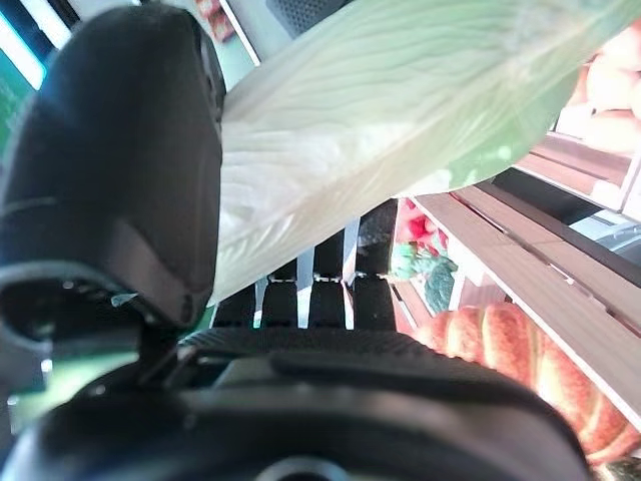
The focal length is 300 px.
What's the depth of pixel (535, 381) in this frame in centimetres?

26.9 cm

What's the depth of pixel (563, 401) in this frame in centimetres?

25.4 cm

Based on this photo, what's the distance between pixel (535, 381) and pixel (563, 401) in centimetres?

2.3 cm

